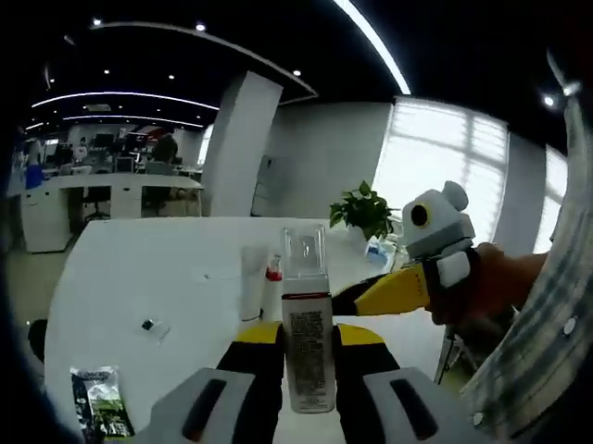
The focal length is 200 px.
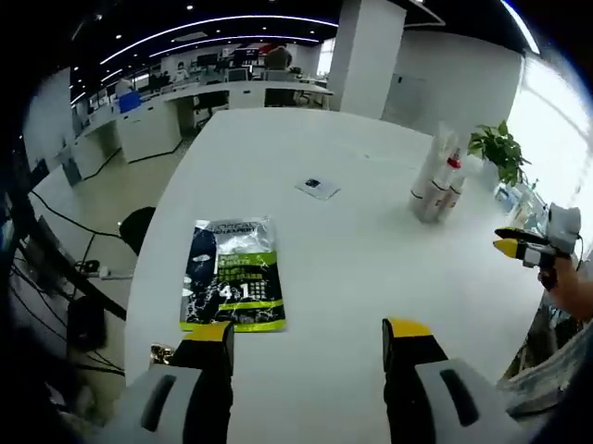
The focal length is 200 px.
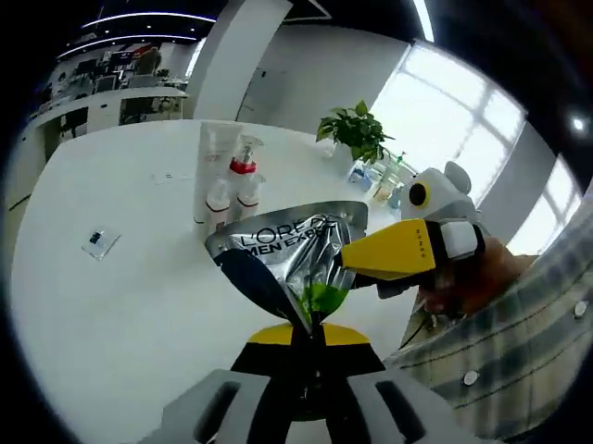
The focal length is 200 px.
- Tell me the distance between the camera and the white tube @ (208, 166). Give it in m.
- 0.22 meters
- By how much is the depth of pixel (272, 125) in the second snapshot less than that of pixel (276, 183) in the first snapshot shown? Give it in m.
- 2.84 meters
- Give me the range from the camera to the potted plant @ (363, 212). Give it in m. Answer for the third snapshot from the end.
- 1.00 meters
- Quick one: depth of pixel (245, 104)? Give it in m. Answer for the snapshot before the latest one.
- 1.71 meters
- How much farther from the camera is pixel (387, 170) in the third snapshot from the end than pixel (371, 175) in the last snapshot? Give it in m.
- 1.38 meters
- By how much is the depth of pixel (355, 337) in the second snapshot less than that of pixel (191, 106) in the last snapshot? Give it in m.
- 1.64 meters
